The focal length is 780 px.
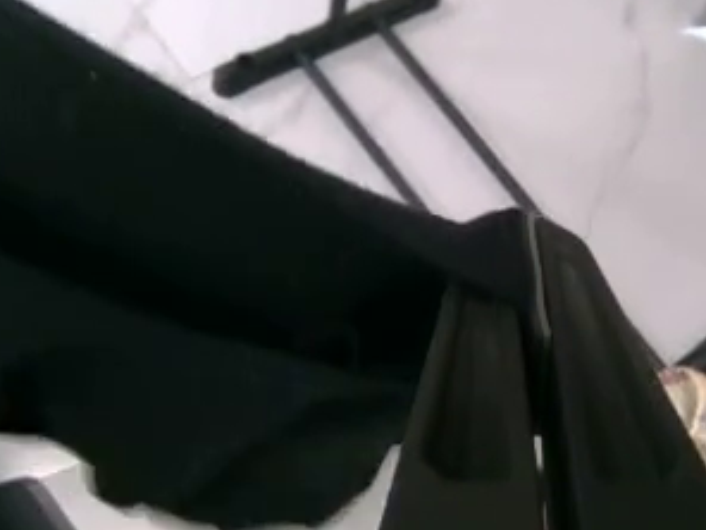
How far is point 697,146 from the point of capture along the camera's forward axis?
4.006 feet

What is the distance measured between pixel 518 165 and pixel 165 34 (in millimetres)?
563

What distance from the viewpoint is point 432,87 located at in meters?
1.193

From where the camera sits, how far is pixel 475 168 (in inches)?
45.45

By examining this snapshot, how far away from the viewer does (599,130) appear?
1.212m

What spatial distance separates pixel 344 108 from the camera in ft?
3.807

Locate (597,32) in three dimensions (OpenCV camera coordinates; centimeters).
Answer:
(42.4, -40.4, 129.5)

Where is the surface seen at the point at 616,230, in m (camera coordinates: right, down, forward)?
(0.403, -0.053, 1.140)

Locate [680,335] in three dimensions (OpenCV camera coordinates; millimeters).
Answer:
(480, 103, 1079)

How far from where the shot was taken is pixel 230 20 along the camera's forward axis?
1.212m

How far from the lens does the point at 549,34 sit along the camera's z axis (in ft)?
4.200

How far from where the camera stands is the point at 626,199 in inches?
45.86

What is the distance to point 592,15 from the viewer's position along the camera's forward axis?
1.310m
